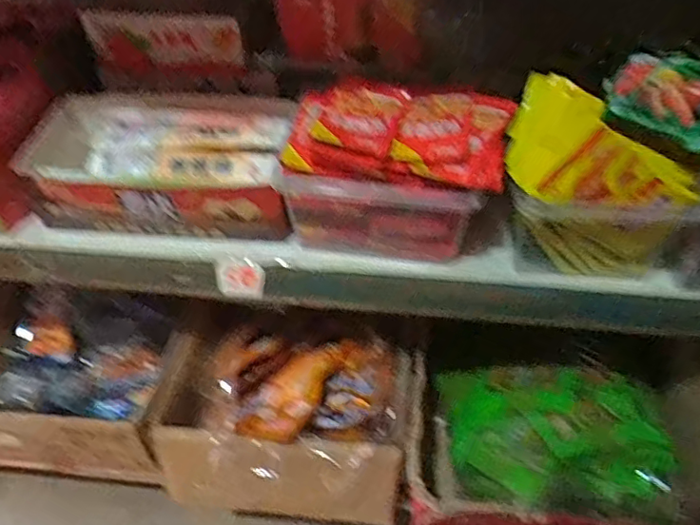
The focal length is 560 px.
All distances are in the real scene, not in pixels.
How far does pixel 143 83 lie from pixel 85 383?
0.390m

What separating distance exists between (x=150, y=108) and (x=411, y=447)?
45.3cm

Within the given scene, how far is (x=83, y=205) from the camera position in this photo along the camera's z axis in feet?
1.768

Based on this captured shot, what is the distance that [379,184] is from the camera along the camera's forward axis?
1.526 ft

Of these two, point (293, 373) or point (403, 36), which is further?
point (293, 373)

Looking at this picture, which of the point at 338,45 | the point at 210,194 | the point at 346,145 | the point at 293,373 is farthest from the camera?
the point at 293,373

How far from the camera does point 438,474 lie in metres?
0.682

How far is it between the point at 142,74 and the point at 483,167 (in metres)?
0.413

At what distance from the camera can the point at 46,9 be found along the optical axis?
0.627m

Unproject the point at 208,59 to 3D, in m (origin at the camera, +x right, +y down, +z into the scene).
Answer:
(-0.158, -0.227, 0.623)

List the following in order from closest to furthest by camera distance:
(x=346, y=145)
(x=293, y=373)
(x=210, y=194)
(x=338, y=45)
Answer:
(x=346, y=145)
(x=210, y=194)
(x=338, y=45)
(x=293, y=373)

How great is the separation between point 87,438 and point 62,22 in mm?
466

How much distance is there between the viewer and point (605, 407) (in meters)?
0.599

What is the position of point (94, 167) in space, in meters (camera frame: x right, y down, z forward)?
(-0.259, -0.096, 0.563)

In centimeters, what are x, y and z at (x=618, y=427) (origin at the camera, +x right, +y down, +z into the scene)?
(28.6, 17.6, 59.2)

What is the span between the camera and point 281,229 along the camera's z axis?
1.780 feet

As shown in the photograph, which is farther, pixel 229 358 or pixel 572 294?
pixel 229 358

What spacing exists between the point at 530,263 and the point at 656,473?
27.6 cm

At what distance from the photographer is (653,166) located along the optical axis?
0.432m

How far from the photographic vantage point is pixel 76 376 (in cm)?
73.1

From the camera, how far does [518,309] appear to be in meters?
0.513

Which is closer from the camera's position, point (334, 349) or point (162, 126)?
point (162, 126)

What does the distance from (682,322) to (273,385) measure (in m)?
0.427
